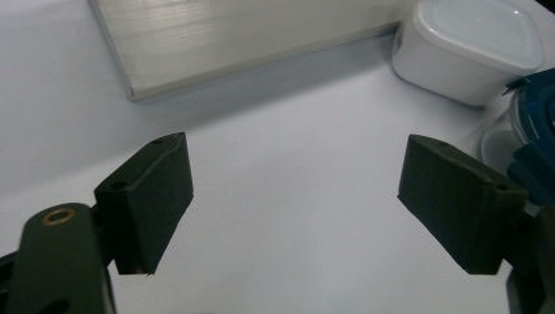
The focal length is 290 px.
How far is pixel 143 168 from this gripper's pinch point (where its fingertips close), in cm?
5.2

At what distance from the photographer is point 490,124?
1.008ft

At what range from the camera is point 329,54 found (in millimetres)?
316

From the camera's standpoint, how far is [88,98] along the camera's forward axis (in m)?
0.235

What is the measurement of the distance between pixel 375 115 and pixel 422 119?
5.3 cm

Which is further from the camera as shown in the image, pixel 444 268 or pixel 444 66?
pixel 444 66

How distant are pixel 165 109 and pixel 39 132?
92 millimetres

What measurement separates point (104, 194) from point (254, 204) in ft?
0.495

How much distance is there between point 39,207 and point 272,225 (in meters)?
0.157

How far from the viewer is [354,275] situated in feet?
0.662

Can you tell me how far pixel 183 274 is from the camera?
0.601 ft

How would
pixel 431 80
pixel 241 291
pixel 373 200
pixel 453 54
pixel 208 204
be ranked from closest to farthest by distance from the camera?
pixel 241 291 < pixel 208 204 < pixel 373 200 < pixel 453 54 < pixel 431 80

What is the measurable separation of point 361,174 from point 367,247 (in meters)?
0.062

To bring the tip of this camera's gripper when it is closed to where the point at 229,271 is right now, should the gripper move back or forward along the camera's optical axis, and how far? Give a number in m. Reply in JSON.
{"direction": "forward", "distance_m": 0.081}

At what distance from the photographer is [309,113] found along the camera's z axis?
0.884 feet

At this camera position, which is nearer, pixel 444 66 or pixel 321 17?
pixel 444 66

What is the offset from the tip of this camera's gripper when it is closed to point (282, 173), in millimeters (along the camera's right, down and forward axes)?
(-1, 18, 125)

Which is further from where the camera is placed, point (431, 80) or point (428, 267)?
point (431, 80)

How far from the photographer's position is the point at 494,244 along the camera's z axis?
0.075m

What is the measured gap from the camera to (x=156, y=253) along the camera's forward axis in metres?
0.079

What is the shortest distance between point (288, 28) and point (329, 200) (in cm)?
19.1

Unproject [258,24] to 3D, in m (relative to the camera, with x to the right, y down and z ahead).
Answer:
(-0.020, -0.140, 0.298)

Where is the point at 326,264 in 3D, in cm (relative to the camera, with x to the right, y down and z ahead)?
(3.5, 7.7, 20.2)

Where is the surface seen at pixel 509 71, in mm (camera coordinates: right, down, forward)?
(211, -78, 256)

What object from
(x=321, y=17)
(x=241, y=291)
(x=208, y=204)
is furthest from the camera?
(x=321, y=17)

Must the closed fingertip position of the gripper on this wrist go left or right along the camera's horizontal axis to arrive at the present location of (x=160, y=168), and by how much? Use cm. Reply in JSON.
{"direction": "left", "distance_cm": 3.9}

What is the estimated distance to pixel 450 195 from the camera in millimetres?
84
